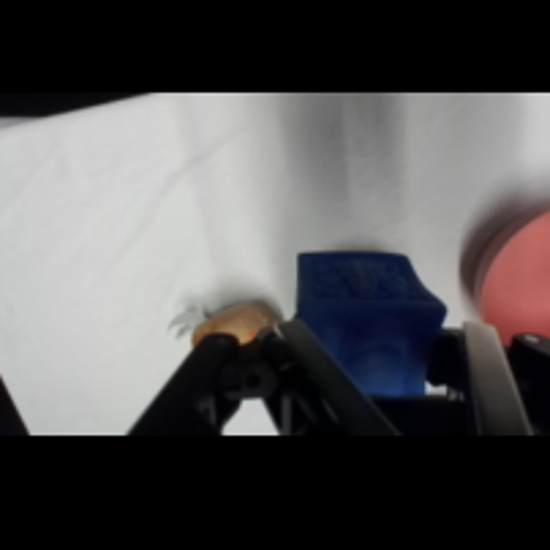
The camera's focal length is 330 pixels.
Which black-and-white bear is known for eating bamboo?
The giant panda
Tell me the distance between the camera and the spot at pixel (322,303). (in inches) Return JSON.
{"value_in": 4.7}
Quick sanity check: the spot at pixel (461,118) more than 8.6 inches out from the camera? Return JSON.
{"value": true}
What's the depth of the blue cube at (368,317) in this frame in inches? Return JSON.
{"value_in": 4.6}
what depth is the pink-red curve at (540,276) at
(in inches) Return JSON.
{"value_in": 13.6}
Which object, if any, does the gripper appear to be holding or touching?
It seems to be at the blue block and the small orange-brown object, but a firm grip isn't clear
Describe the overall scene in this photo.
A black gripper reaches over a surface covered in white cloth, with a blue block-like object near the middle. To its left is a small orange-brown object with spiky grey-green bits at one end, and a rounded pink-red object is partly visible at the right edge. Black bands run along the top and bottom of the picture.
